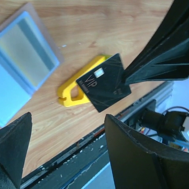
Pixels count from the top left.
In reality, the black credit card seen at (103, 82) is 0.050 metres wide.
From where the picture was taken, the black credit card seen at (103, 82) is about 0.195 metres away.
